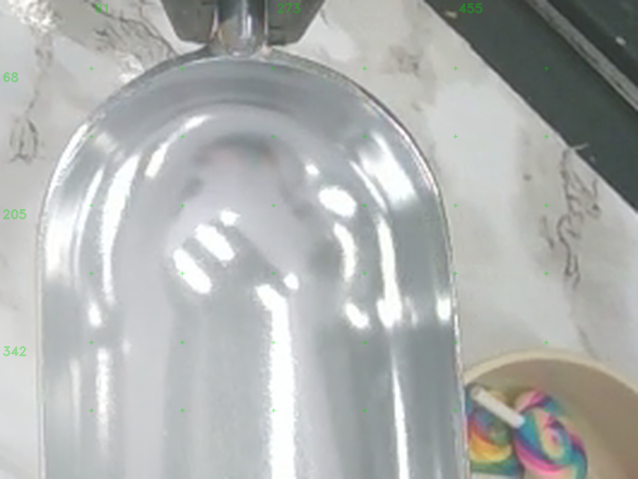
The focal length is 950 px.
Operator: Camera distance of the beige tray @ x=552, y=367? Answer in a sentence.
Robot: The distance between the lens and the beige tray @ x=552, y=367 is 9.9 inches.
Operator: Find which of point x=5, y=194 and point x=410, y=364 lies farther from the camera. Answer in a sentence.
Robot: Comparing how far point x=5, y=194 and point x=410, y=364 are from the camera, the farther is point x=5, y=194.
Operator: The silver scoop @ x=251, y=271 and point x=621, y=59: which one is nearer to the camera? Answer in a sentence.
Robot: Of point x=621, y=59 and the silver scoop @ x=251, y=271, the one nearer the lens is the silver scoop @ x=251, y=271.
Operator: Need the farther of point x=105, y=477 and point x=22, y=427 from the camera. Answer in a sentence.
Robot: Ranking point x=105, y=477 and point x=22, y=427 by depth, the farther comes out as point x=22, y=427.
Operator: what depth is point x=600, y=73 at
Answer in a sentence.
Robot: The range from the camera to point x=600, y=73 is 12.2 inches.
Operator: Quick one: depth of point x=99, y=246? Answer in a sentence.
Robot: The z-distance from the camera to point x=99, y=246 is 4.9 inches.
